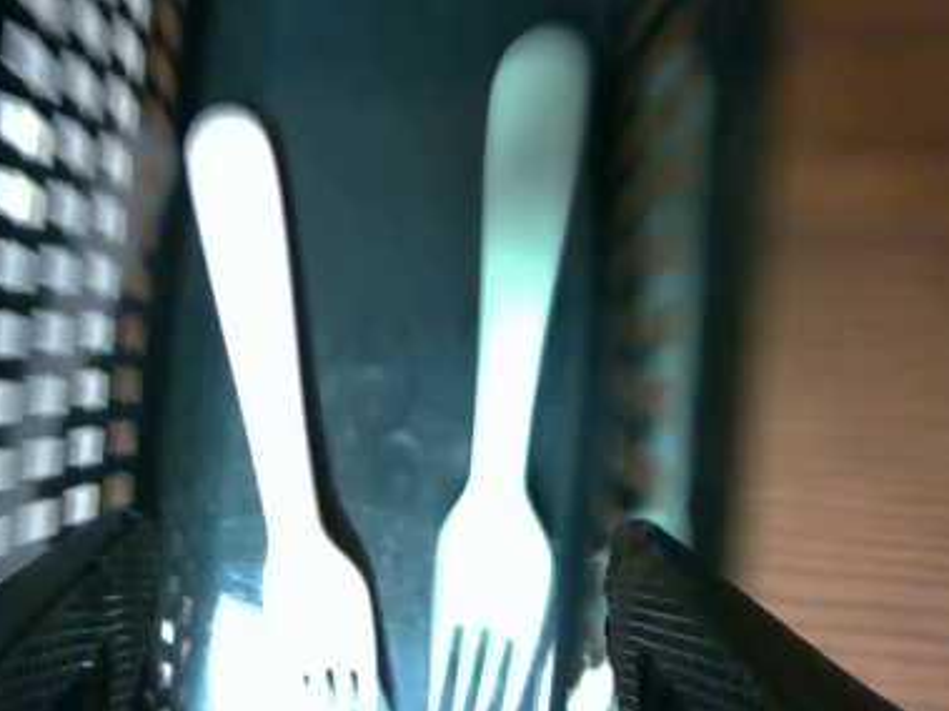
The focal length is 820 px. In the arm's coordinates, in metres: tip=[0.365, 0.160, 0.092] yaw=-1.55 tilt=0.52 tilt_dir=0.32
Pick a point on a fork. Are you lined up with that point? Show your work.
Fork: pixel (497, 564)
Spot straight below the gripper: (447, 458)
Offset right in the picture ≈ 0.012 m
Offset up in the picture ≈ -0.023 m
Picture right, in the arm's axes = (cos(yaw), sin(yaw)) = (cos(-1.55), sin(-1.55)) = (0.021, -1.000)
Picture up, in the arm's axes = (-sin(yaw), cos(yaw)) = (1.000, 0.021)
Move = offset right * picture right + offset up * picture up = 0.012 * (0.021, -1.000) + (-0.023) * (1.000, 0.021) = (-0.023, -0.012) m
Target = tip + move = (0.365, 0.160) + (-0.023, -0.012) = (0.342, 0.148) m
Length of the move = sqrt((-0.023)^2 + (-0.012)^2) = 0.026 m
Lined up (within 0.02 m)? 0.026 >= 0.02, so no
